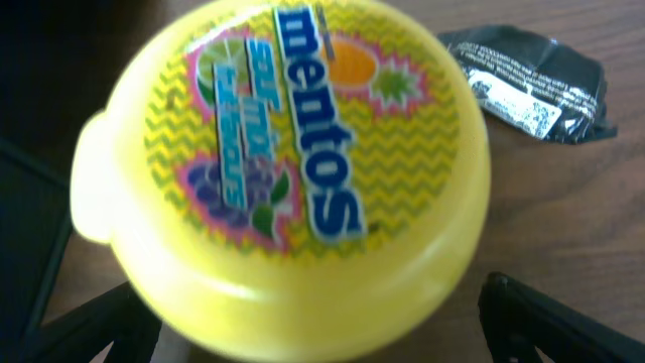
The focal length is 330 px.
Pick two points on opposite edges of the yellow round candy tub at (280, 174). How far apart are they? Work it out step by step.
True size ≈ 5.2 cm
Opposite edges: (72, 180), (489, 180)
Size in the image = 489 − 72 = 417 px
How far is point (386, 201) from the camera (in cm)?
3.5
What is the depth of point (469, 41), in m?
0.143
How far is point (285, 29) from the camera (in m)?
0.045
